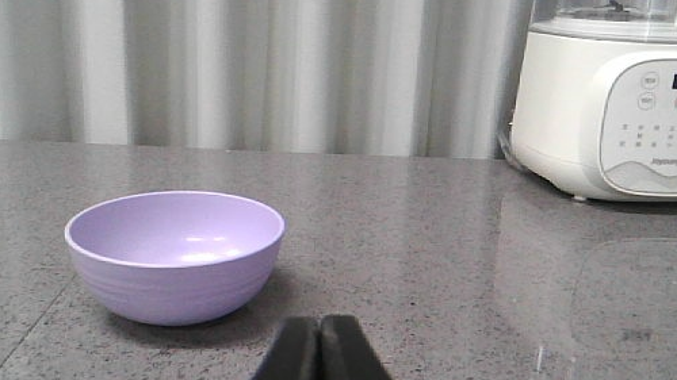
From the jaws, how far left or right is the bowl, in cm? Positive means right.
-10.0
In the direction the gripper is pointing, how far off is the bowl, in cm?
33.1
